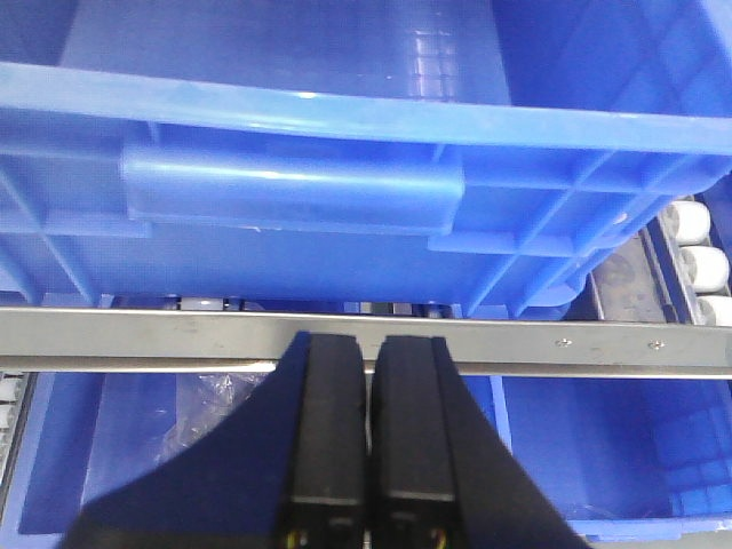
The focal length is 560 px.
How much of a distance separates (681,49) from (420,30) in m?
0.228

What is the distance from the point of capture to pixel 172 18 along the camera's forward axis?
0.402 m

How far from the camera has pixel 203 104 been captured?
0.162m

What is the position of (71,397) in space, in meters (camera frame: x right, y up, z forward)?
(-0.347, -0.181, 0.702)

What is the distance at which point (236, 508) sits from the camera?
68 millimetres

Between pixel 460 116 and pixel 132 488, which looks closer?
pixel 132 488

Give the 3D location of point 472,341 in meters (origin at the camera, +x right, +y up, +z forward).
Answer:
(0.069, -0.053, 0.326)

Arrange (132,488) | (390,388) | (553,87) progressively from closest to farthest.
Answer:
(132,488), (390,388), (553,87)

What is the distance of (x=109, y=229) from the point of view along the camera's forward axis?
0.222 metres

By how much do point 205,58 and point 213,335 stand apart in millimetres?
195

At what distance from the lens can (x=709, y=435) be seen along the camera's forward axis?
2.498 feet

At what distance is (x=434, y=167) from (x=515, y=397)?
755mm

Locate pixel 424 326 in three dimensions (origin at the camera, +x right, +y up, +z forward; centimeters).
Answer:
(3.8, -4.1, 30.2)

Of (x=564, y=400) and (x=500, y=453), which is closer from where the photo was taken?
(x=500, y=453)

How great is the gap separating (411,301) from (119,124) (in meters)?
0.187

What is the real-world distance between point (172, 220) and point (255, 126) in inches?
1.94

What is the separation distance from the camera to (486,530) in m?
0.068

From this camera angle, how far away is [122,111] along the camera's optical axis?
15.8 centimetres

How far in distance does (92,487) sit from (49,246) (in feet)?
2.073

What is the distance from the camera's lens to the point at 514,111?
0.584 ft

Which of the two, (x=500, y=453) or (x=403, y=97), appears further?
(x=403, y=97)

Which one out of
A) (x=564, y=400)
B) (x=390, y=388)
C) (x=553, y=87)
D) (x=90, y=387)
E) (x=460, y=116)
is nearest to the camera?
(x=390, y=388)

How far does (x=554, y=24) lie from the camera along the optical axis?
353 mm
